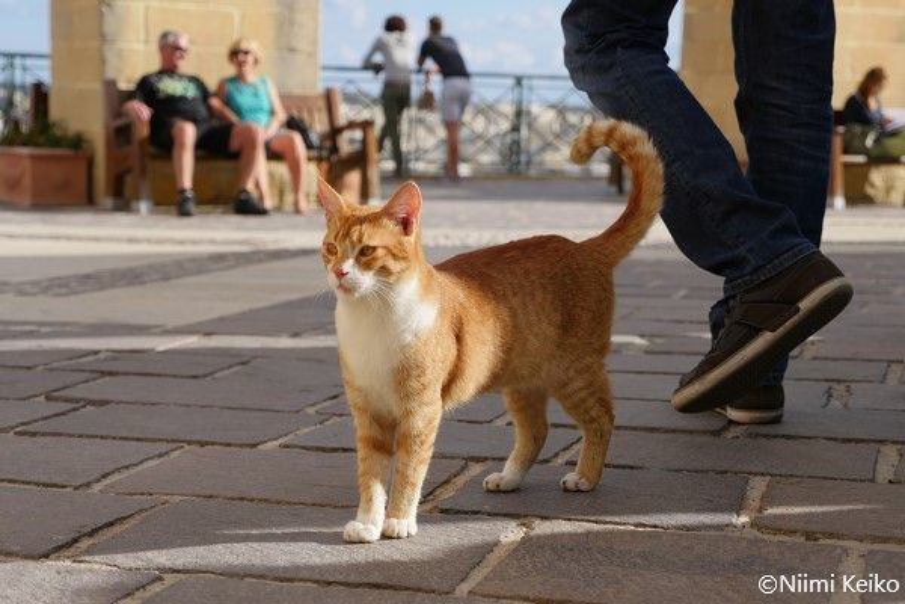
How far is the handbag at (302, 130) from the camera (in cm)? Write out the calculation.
Opposite edges: (287, 115), (319, 147)
True size ~ 38.7 cm
Size in pixels = sqrt((319 - 287)**2 + (147 - 115)**2) = 45 px
Focal length ~ 1550 px
Depth = focal length * true size / size in pixels = 1550 * 38.7 / 45 = 1333.0 cm
